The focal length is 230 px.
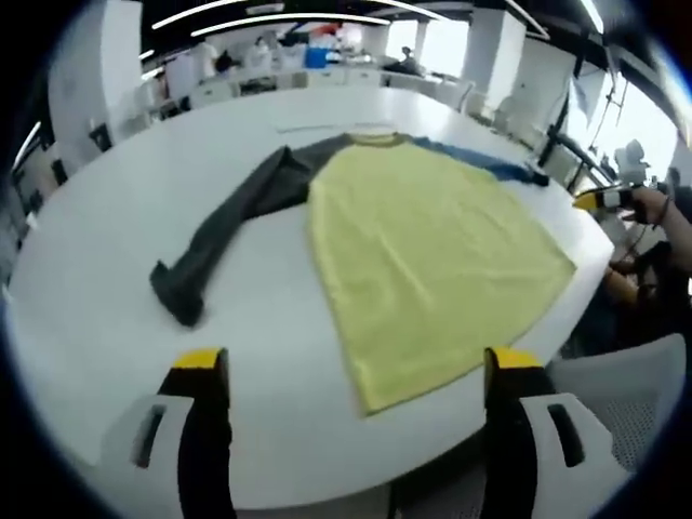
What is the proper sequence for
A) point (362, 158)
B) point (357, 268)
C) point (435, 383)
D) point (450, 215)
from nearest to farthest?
point (435, 383), point (357, 268), point (450, 215), point (362, 158)

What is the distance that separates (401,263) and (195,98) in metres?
2.35

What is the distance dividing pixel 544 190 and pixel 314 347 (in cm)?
59.0

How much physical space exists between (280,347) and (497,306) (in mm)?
206

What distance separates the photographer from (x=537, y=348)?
0.541ft

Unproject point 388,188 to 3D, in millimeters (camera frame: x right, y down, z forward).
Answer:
(46, -89, 301)

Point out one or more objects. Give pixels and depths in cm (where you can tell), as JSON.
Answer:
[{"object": "white table", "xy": [85, 270]}, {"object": "shirt", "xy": [433, 248], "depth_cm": 23.8}]

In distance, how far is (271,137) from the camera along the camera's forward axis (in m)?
0.41

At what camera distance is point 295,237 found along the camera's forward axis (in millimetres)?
236

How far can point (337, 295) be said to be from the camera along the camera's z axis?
0.20 m

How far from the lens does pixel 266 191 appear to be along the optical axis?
0.28 metres

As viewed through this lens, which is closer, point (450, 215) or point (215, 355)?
point (215, 355)

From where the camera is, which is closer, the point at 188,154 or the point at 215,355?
the point at 215,355

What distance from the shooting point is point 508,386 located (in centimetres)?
6.5

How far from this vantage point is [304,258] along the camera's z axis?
218mm

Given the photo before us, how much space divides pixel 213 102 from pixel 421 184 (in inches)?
88.31

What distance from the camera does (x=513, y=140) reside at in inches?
123.96

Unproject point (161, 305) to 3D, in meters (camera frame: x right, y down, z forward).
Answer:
(-0.192, 0.051, 0.165)
